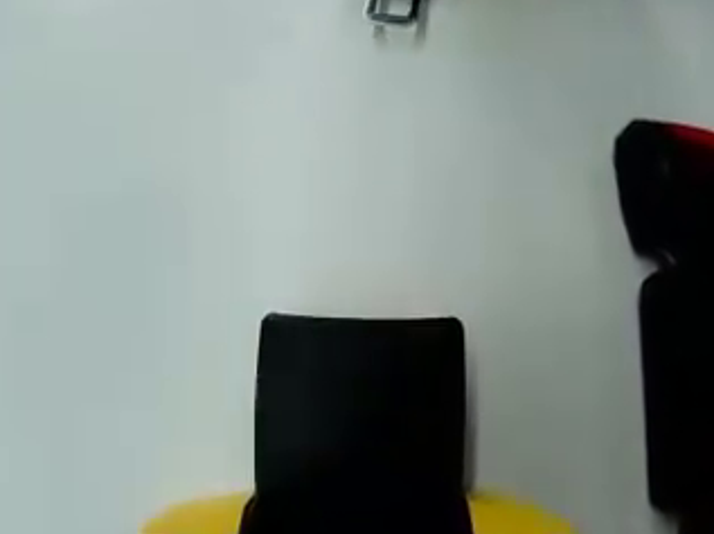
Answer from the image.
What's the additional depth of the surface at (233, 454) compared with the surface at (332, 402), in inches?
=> ~1.1 inches
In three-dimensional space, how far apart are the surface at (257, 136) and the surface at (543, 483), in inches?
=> ~6.0 inches
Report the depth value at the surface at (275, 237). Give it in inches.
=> ~6.2 inches
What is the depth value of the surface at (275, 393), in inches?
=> ~4.2 inches
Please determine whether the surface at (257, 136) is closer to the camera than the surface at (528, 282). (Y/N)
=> N
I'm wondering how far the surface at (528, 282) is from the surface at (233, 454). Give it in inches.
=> ~4.2 inches
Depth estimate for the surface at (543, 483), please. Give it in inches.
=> ~5.0 inches
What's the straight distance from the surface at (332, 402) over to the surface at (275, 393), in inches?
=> ~0.5 inches
